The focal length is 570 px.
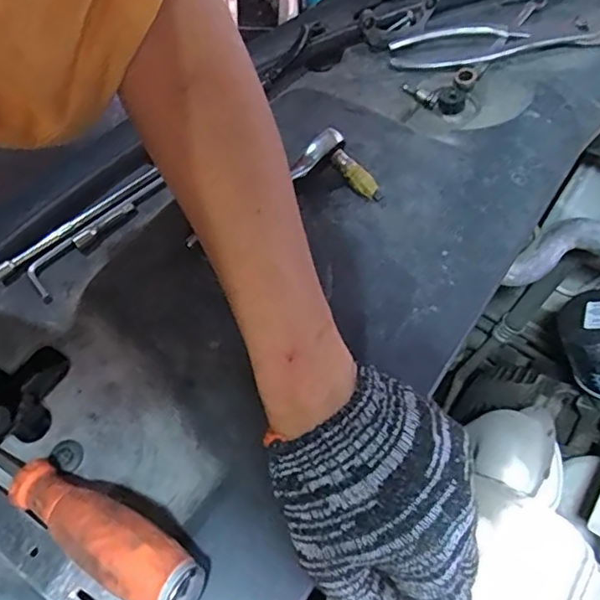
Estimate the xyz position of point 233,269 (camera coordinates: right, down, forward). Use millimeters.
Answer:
(-32, -15, 268)

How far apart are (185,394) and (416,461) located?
133 millimetres

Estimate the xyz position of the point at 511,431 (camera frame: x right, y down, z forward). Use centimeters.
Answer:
(17.1, 10.5, 47.3)

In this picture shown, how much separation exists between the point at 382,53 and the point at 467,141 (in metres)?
0.136

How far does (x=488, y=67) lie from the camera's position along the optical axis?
0.454 metres

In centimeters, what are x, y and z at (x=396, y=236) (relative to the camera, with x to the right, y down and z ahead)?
(6.2, -4.1, 36.6)

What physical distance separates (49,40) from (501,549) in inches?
15.38

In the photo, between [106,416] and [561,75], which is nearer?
[106,416]

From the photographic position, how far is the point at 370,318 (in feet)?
1.120

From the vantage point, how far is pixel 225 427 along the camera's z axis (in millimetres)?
310

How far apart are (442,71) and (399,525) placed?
0.362 metres

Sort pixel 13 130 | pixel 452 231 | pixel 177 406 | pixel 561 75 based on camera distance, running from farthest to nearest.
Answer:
pixel 561 75 > pixel 452 231 > pixel 177 406 > pixel 13 130

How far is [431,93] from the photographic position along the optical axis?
447 millimetres

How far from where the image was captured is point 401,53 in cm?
48.0

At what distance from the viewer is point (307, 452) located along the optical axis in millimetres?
257

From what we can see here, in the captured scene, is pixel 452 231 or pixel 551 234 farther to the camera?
pixel 551 234

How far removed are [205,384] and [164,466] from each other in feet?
0.168

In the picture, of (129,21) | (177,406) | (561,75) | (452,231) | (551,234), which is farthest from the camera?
(551,234)

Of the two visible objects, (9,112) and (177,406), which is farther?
(177,406)

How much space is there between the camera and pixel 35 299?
1.281 feet

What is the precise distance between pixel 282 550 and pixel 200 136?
20.2 centimetres

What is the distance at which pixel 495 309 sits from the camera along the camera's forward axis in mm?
788

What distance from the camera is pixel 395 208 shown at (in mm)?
375
